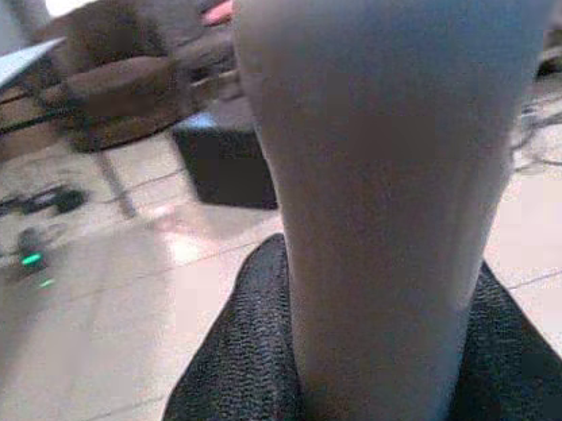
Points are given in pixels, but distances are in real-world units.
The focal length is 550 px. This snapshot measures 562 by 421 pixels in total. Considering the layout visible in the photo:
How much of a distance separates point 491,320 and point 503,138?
22 millimetres

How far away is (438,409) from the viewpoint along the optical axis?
62mm

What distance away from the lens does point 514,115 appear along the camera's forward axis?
2.48 inches

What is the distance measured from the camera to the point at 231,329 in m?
0.066

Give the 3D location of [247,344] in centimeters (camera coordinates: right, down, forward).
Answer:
(-0.4, 1.6, 6.3)

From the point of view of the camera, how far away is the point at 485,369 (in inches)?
2.43

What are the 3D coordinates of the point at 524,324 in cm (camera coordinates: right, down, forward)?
(3.1, 1.5, 6.9)

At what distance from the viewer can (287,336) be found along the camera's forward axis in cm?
6.4

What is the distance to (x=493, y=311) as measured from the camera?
6.7cm

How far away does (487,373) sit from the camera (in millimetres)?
61

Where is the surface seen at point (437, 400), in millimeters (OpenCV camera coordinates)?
(18, 22, 61)

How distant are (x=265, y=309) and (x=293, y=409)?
13 millimetres

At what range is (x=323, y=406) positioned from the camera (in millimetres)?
60

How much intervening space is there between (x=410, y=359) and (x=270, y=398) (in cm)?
1.5

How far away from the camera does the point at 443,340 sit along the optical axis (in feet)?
0.186
